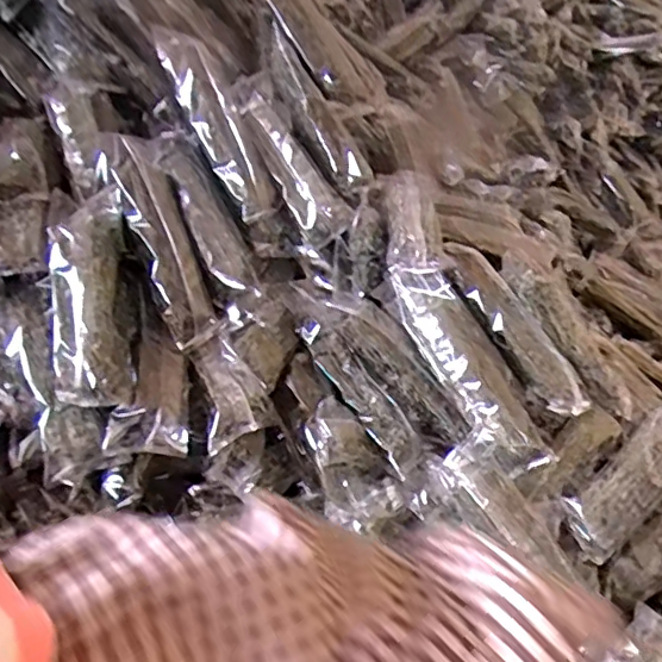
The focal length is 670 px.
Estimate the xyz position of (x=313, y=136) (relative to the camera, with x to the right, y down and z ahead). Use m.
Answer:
(-0.026, -0.291, 0.996)

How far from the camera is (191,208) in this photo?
0.924 metres

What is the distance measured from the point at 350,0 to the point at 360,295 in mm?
879

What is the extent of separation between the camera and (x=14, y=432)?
80.6cm

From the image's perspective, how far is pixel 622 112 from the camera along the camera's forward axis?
2.042m

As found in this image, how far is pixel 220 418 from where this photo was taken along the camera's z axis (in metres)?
0.813

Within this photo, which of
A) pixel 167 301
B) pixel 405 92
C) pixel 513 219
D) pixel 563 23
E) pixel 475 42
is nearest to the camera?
pixel 167 301

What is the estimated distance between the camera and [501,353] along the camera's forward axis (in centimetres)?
94.6

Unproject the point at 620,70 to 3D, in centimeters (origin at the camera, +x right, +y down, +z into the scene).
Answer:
(89.8, -80.6, 206.4)

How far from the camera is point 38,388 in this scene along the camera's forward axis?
0.771m

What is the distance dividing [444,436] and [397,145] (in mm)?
533

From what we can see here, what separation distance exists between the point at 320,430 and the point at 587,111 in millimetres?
1502

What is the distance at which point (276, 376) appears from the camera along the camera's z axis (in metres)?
0.871

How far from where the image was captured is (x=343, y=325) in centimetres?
90.2

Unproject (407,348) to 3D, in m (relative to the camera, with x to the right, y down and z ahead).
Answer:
(0.104, 0.023, 0.905)

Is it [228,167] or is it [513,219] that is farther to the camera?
[513,219]

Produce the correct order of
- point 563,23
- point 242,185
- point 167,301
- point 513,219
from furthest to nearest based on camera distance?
point 563,23 > point 513,219 > point 242,185 > point 167,301

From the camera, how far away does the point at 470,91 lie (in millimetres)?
1620

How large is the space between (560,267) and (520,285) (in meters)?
0.299

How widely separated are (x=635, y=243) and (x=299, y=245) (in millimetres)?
1318

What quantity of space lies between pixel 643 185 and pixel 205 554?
228.7cm

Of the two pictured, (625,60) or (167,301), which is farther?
(625,60)

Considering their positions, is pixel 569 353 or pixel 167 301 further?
pixel 569 353
